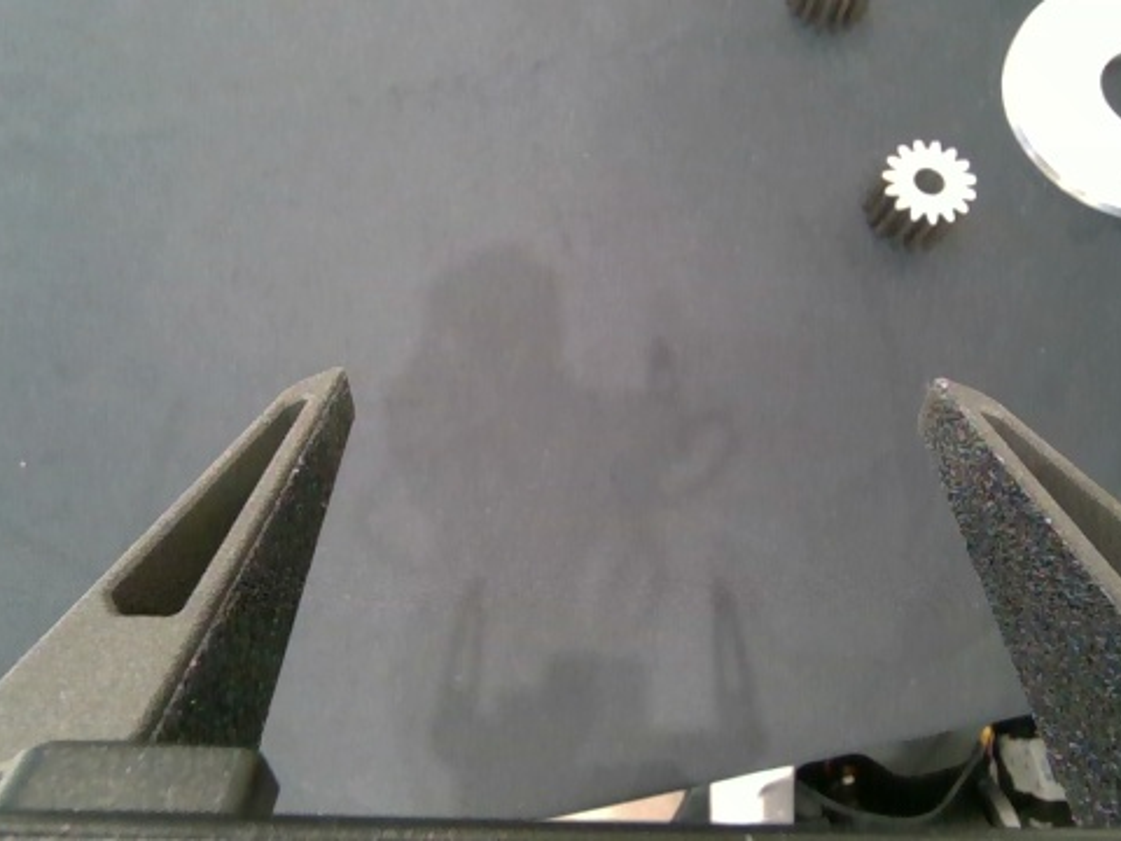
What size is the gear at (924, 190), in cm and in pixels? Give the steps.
Physical size ≈ 4.5 cm
Opposite edges: (899, 242), (945, 150)
Apparent size = √((945 − 899)² + (242 − 150)²) = 103 px
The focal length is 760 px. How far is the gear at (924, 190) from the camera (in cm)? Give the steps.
Distance = focal length × physical size / apparent size = 760 × 4.5 / 103 = 33.2 cm
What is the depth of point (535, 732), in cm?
30.7
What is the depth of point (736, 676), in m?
0.313
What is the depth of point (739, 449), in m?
0.337
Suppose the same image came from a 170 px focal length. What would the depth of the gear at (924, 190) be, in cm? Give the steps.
Distance = focal length × physical size / apparent size = 170 × 4.5 / 103 = 7.4 cm
